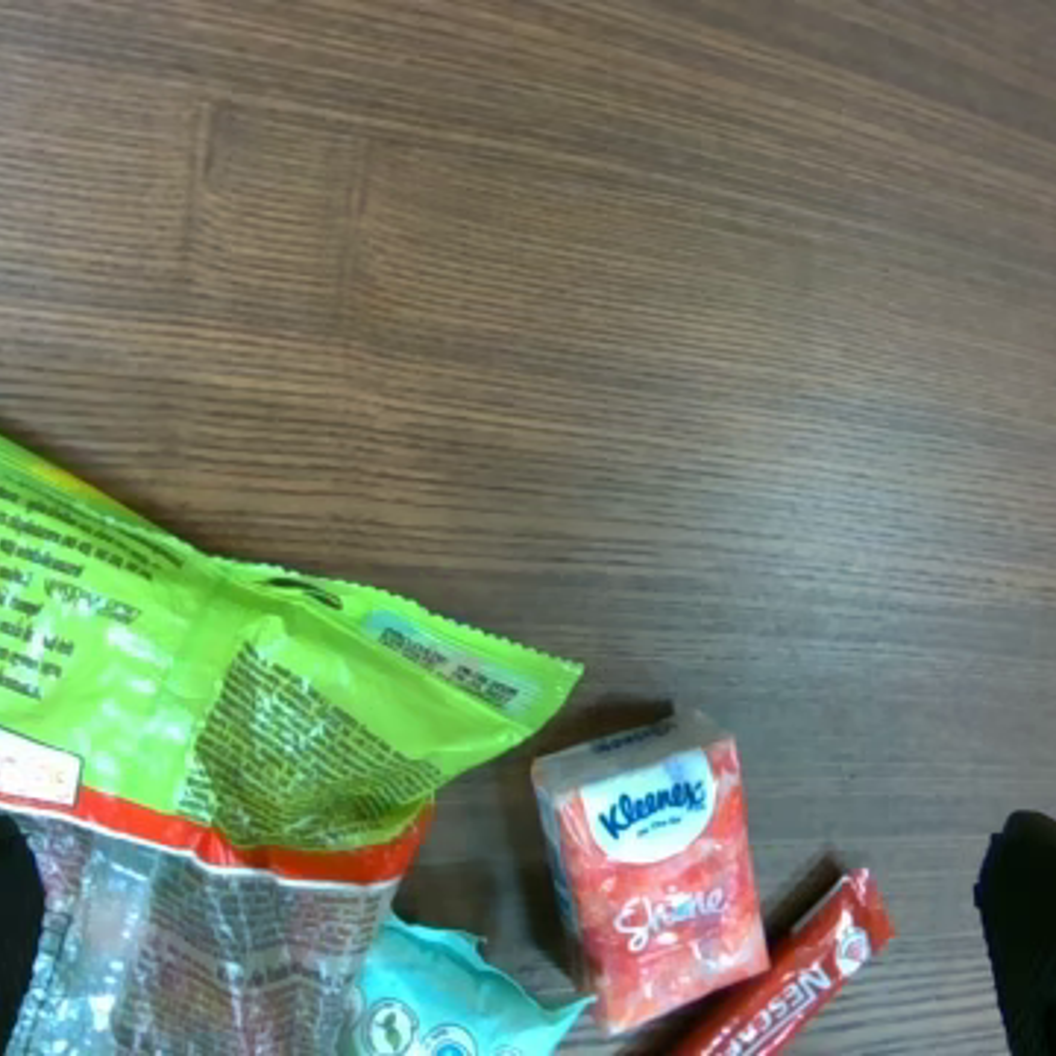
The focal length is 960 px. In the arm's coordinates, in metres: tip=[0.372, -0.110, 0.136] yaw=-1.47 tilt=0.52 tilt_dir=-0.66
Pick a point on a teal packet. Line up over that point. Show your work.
Teal packet: at (444, 1007)
Spot straight below the gripper: (316, 646)
Gap right in the image ≈ 0.032 m
Gap up in the image ≈ -0.094 m
Image right, in the arm's axes = (cos(yaw), sin(yaw)) = (cos(-1.47), sin(-1.47)) = (0.101, -0.995)
Image up, in the arm's axes = (-sin(yaw), cos(yaw)) = (0.995, 0.101)
Move = gap right × image right + gap up × image up = 0.032 × (0.101, -0.995) + (-0.094) × (0.995, 0.101) = (-0.090, -0.041) m
Target = tip + move = (0.372, -0.110) + (-0.090, -0.041) = (0.282, -0.151) m
Distance to move = √((-0.090)² + (-0.041)²) = 0.099 m
Already lined up (within 0.02 m)? 0.099 ≥ 0.02, so no
